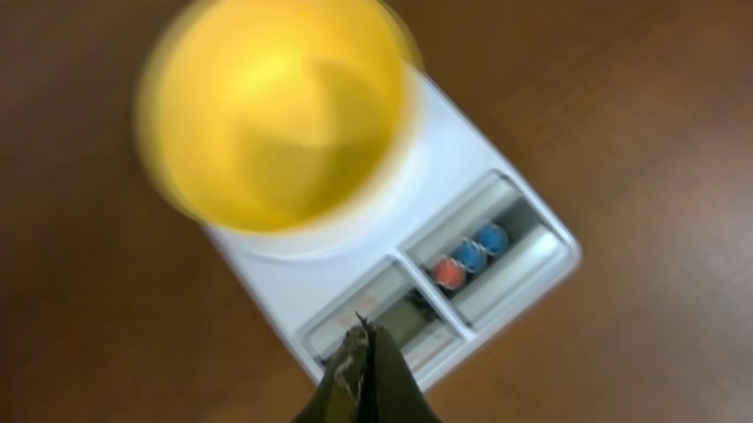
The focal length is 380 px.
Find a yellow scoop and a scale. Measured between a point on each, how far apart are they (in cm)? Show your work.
Yellow scoop: at (275, 106), depth ≈ 21.1 cm
Scale: at (438, 262), depth ≈ 20.4 cm
Gap across the image ≈ 12.3 cm
Depth gap = 21.1 − 20.4 = 0.7 cm
Distance = √(gap across the image² + depth gap²) = √(12.3² + 0.7²) = 12.3 cm
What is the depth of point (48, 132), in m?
0.285
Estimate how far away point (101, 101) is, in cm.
28.3
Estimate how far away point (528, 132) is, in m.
0.230
